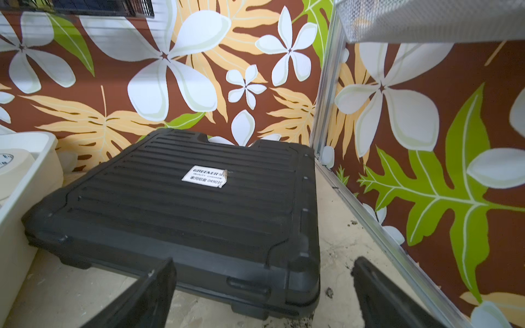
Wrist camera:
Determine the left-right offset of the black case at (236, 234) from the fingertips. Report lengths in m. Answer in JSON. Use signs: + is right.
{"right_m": -0.029}
